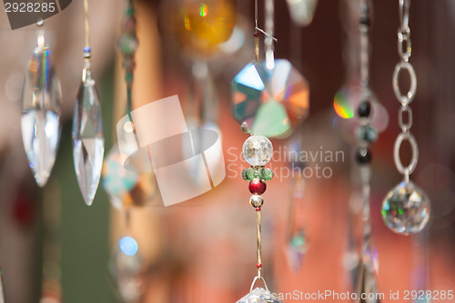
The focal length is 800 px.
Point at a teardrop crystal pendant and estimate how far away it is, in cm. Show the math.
Location: (41, 114)
Endpoints: (39, 28), (41, 186)
Span in the image = sqrt((41 - 39)^2 + (186 - 28)^2) = 158 px
Physical span ≈ 6.8 cm
Depth = focal length * physical span / span in the image = 800 * 6.8 / 158 = 34.4 cm
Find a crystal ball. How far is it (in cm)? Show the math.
Location: (406, 208)
Endpoints: (404, 234), (408, 182)
Span in the image = sqrt((408 - 404)^2 + (234 - 182)^2) = 52 px
Physical span ≈ 2.2 cm
Depth = focal length * physical span / span in the image = 800 * 2.2 / 52 = 33.8 cm
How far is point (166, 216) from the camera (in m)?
0.41
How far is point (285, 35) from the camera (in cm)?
40.4
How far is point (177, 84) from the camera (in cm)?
40.9
